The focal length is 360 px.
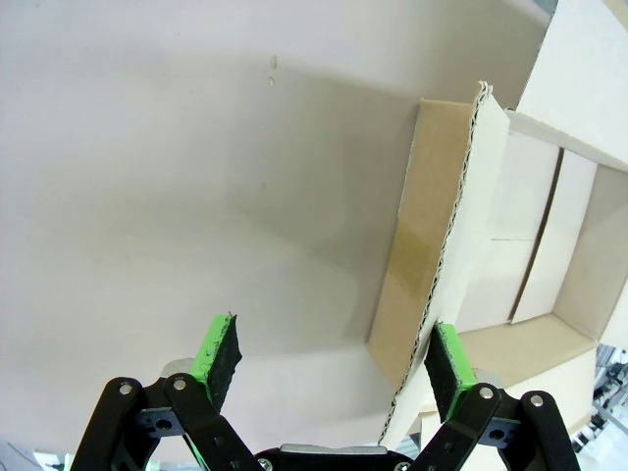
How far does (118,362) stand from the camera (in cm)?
27.8

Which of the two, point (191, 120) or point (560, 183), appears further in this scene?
point (560, 183)

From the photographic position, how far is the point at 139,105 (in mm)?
214

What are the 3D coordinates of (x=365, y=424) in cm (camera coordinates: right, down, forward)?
(6.7, 24.1, 42.1)

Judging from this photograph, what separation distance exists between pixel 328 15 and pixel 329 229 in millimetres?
172

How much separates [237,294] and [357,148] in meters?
0.155

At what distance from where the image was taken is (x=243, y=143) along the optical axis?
0.813 feet

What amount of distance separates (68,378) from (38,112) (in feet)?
0.789

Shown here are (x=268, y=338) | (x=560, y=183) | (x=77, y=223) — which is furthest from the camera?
(x=560, y=183)

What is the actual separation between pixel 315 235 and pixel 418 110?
0.139 meters

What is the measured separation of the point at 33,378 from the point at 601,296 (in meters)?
0.700

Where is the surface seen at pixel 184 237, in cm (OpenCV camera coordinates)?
(-9.8, -0.2, 25.9)

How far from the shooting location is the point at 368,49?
0.816ft

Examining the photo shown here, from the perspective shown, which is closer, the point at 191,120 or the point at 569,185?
the point at 191,120

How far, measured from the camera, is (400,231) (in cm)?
30.9

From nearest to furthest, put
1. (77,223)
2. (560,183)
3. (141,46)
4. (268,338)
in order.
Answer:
(141,46), (77,223), (268,338), (560,183)

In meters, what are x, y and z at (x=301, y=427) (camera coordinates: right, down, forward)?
(-0.015, 0.221, 0.382)

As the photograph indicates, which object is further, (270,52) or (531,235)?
(531,235)

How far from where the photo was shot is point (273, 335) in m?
0.318

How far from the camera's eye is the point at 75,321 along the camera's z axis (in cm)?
25.1

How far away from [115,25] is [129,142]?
8.7cm

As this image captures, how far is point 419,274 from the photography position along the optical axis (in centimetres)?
28.4

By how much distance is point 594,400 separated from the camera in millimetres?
1230
